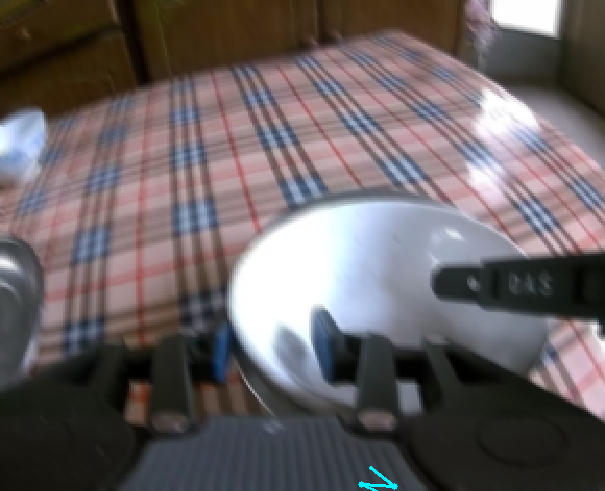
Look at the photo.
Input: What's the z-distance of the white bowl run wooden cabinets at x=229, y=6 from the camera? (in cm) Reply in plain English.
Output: It's roughly 55cm from the lens.
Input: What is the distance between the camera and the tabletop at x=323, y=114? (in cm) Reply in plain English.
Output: Roughly 40cm.
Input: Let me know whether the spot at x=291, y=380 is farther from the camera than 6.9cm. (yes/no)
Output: Yes.
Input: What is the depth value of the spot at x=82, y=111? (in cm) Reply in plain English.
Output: That's 47cm.
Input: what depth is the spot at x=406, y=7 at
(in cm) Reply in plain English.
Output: Its depth is about 63cm.
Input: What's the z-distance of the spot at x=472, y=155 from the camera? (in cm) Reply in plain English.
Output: 34cm, roughly.
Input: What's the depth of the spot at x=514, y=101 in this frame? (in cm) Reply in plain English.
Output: 42cm.
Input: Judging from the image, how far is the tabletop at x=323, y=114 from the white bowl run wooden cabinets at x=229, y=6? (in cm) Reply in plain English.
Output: Somewhere around 38cm.
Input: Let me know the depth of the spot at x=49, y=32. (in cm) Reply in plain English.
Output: About 44cm from the camera.
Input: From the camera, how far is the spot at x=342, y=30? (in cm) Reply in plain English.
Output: Roughly 65cm from the viewpoint.
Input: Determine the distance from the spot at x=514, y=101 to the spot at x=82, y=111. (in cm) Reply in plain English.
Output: ~69cm
